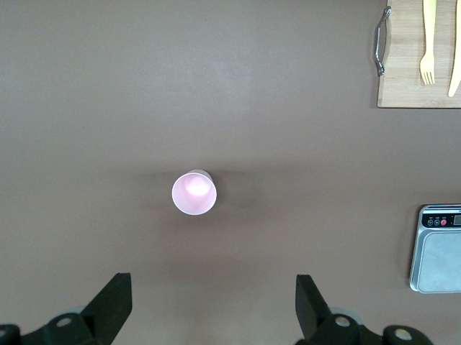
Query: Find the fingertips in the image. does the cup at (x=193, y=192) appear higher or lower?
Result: The cup at (x=193, y=192) is higher in the image.
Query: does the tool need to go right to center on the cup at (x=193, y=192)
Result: nope
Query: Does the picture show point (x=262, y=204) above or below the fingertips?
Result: Point (x=262, y=204) appears above the fingertips in the picture.
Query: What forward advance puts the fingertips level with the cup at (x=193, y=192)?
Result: 0.394m from the fingertips.
